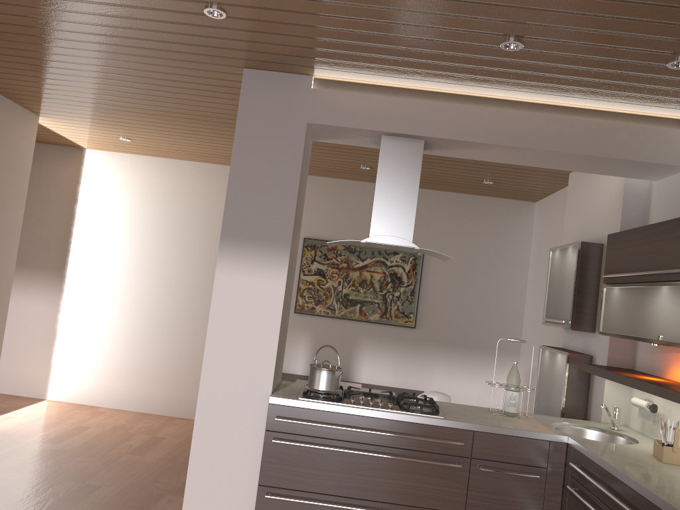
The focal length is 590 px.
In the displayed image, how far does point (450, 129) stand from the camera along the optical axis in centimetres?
330

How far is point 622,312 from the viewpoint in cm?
320

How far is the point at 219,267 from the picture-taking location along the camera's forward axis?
10.8ft

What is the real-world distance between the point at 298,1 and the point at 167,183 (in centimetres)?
419

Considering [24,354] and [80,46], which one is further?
[24,354]

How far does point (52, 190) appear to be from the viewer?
6.35m

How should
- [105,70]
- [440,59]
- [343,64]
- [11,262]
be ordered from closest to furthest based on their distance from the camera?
[440,59] < [343,64] < [105,70] < [11,262]

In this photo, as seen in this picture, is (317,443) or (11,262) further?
(11,262)

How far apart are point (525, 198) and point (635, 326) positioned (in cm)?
322

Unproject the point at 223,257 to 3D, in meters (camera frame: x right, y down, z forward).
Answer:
(-0.65, 0.02, 3.29)

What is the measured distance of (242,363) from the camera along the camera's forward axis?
10.6 ft

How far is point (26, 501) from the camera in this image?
11.8 feet

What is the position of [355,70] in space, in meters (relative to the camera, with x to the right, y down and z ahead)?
(0.08, -1.00, 3.18)

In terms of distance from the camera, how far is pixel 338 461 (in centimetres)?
312

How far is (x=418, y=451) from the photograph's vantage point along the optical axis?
311cm

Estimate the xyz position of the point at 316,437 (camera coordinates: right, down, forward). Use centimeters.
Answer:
(-13, 97, 314)

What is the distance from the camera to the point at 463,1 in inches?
91.4

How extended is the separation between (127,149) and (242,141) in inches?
129

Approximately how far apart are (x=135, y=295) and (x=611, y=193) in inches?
184

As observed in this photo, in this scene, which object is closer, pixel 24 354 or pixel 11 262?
pixel 11 262

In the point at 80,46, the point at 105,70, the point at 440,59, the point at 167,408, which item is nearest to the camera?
the point at 440,59

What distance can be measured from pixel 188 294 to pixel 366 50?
401cm

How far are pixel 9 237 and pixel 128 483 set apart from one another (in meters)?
2.32
